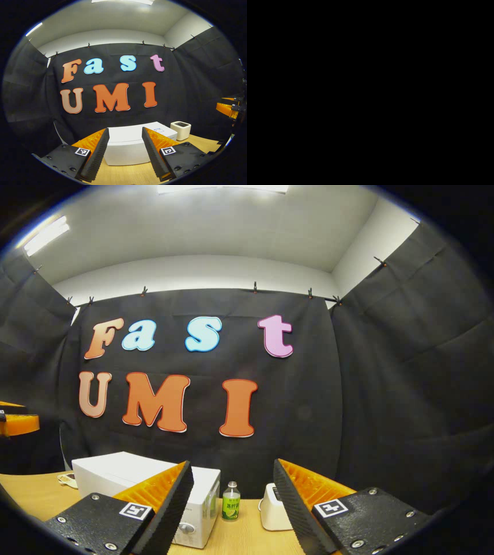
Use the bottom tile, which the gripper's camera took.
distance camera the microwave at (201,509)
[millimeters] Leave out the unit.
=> 285
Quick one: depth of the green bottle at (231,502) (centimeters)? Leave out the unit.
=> 48.5
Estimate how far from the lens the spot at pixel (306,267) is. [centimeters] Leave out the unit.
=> 192.2
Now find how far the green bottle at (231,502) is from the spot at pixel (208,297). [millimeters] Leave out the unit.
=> 1209
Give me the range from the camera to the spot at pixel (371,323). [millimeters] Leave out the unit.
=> 782
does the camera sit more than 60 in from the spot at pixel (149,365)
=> nope
